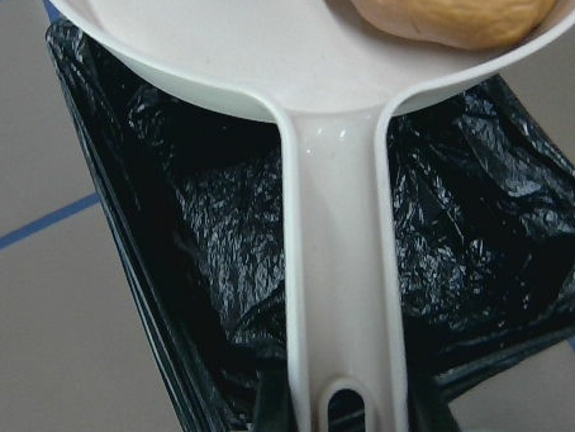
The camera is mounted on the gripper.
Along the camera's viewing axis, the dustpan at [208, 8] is 22.9cm out.
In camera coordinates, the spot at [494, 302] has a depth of 31.1cm.
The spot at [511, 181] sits 31.3cm from the camera.
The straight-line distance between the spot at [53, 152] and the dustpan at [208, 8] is 28.9cm.
